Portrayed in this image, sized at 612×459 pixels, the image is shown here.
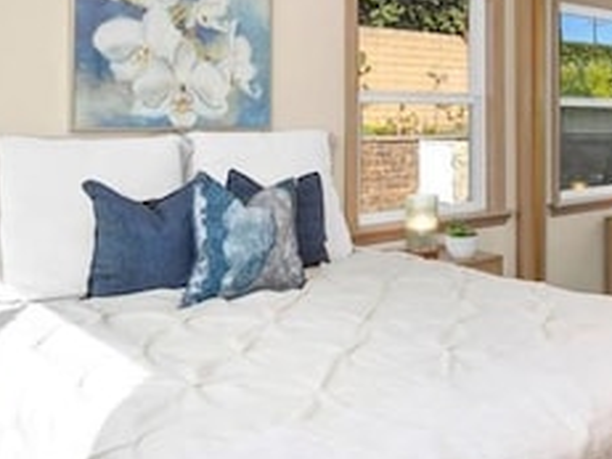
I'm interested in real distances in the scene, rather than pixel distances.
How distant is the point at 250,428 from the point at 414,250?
2.38m

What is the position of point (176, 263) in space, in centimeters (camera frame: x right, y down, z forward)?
(-38, 9, 266)

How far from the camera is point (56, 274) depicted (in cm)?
267

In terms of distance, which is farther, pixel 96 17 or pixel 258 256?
pixel 96 17

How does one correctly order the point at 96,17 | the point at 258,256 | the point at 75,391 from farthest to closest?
the point at 96,17 → the point at 258,256 → the point at 75,391

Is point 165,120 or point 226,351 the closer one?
point 226,351

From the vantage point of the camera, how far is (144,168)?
113 inches

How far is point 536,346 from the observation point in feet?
6.01

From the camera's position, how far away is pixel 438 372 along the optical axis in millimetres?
1710

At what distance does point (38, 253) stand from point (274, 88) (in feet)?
3.98

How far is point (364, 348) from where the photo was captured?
1.93 m

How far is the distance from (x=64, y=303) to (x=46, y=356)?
51 centimetres

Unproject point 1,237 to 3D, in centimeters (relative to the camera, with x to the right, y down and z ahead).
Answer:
(-89, 0, 270)

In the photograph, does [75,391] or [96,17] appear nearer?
[75,391]

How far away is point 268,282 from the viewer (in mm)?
2575

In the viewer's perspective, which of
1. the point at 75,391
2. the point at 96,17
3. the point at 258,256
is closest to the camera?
the point at 75,391

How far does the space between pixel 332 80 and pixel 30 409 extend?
2087 millimetres

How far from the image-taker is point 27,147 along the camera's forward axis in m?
2.76

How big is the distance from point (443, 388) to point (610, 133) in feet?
9.37

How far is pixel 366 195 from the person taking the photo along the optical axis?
13.0ft

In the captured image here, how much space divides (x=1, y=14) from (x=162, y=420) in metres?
1.84

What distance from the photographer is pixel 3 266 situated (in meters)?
2.68

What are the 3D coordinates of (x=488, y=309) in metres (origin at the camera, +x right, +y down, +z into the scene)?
(0.52, 0.22, 2.21)
